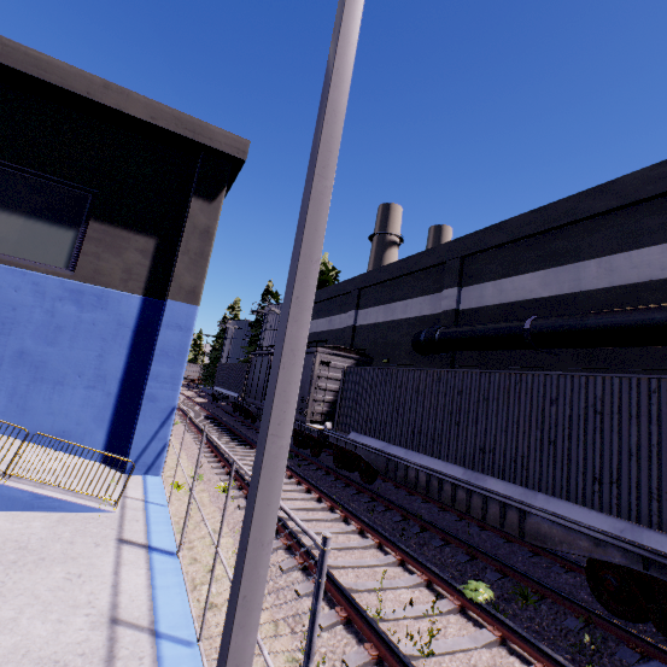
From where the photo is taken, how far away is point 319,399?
57.4 feet

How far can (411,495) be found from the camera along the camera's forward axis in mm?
13696

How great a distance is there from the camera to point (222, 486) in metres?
10.5

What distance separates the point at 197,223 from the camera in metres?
12.0

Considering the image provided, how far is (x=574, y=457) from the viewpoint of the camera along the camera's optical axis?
749 cm

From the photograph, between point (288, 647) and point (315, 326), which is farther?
point (315, 326)

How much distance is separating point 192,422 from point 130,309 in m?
11.3

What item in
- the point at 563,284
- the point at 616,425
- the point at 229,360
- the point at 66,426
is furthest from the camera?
the point at 229,360

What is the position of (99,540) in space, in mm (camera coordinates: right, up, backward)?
(-4032, -3544, -6719)

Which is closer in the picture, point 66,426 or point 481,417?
point 481,417

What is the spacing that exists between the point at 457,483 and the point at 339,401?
22.1ft

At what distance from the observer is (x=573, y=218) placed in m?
13.2

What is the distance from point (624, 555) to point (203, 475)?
10301 millimetres

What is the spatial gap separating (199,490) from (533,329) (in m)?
11.0

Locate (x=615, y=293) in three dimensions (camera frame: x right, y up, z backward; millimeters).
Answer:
(8506, 1237, -11860)

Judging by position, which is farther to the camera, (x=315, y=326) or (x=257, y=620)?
(x=315, y=326)

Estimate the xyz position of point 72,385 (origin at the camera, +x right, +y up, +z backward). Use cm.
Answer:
(-728, -142, -1066)

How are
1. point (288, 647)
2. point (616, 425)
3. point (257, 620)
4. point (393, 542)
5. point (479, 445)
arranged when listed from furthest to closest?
point (479, 445) > point (393, 542) > point (616, 425) > point (288, 647) > point (257, 620)

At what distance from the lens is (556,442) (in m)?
7.83

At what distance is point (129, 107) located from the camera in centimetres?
1075

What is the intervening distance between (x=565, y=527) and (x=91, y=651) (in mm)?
7455

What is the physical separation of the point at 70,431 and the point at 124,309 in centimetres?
363

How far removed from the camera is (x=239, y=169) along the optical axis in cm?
1289
